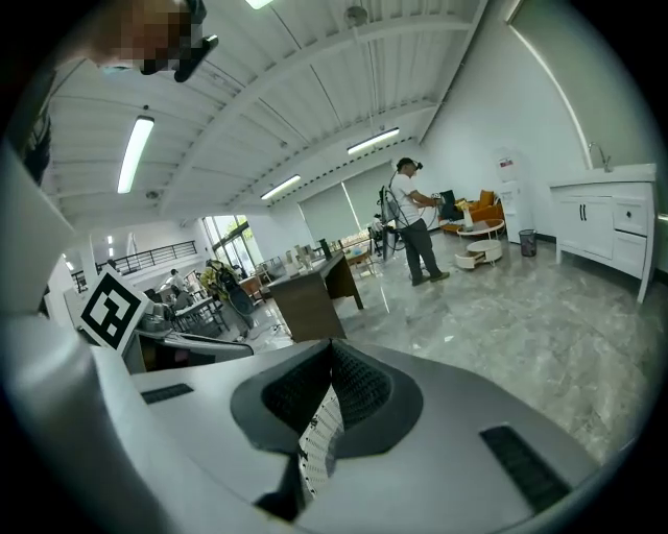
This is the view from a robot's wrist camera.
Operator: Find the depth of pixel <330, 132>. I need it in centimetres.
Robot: About 258.6 centimetres.
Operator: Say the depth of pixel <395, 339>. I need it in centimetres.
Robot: 115.2 centimetres.
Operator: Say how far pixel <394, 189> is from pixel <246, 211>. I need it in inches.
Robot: About 166.9 inches apart.
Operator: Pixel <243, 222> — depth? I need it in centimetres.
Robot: Estimated at 458.2 centimetres.
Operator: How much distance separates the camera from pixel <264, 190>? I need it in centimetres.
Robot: The camera is 381.1 centimetres from pixel <264, 190>.
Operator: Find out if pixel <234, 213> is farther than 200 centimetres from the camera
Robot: Yep.
